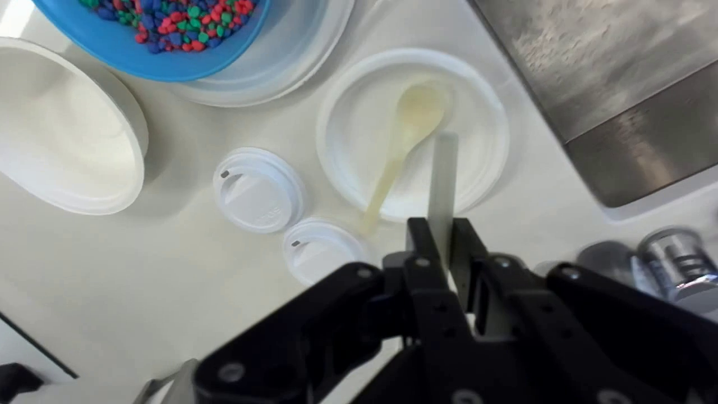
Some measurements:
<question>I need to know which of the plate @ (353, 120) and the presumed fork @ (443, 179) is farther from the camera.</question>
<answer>My answer is the plate.</answer>
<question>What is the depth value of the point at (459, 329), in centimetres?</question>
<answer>Looks like 9.0 cm.</answer>
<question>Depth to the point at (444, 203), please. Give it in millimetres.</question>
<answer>159 mm or so.</answer>
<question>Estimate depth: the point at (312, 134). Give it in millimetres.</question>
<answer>About 349 mm.</answer>
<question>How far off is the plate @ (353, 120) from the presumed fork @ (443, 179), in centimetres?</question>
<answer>It's about 18.8 cm.</answer>
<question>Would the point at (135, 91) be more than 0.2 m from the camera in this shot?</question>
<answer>Yes</answer>
